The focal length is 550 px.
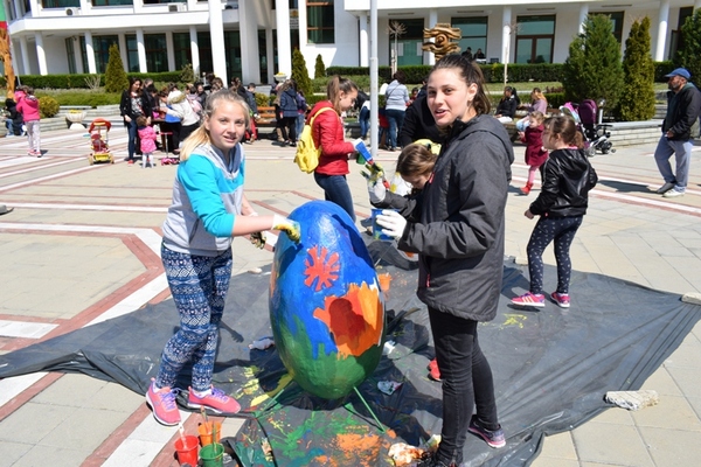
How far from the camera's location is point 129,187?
34.4ft

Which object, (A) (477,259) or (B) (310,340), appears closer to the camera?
(A) (477,259)

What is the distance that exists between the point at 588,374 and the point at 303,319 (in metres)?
2.02

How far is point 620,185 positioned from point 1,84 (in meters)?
43.1

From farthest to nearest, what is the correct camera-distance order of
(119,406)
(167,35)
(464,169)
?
1. (167,35)
2. (119,406)
3. (464,169)

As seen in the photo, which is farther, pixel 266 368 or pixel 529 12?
pixel 529 12

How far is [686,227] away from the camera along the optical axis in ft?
23.8

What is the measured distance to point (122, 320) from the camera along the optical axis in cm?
442

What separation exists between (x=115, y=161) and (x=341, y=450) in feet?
41.4

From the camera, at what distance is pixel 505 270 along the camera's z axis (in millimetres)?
5363

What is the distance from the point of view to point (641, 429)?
314 centimetres

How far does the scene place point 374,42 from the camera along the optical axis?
11742 mm

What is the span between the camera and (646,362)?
380cm

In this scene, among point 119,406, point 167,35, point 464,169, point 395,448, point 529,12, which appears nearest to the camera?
point 464,169

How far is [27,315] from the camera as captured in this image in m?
4.73

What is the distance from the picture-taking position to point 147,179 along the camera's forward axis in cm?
1132

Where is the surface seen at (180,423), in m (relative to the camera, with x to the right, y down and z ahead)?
(-0.97, 1.08, 3.13)

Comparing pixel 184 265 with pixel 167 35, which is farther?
pixel 167 35

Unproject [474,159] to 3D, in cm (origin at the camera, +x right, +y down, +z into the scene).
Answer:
(51, -30, 225)

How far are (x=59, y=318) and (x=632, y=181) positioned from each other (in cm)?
982

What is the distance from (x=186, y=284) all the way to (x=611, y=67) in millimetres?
15455

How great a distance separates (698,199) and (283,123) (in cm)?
1103

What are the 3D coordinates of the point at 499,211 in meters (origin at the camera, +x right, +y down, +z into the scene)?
(0.62, -0.09, 2.30)
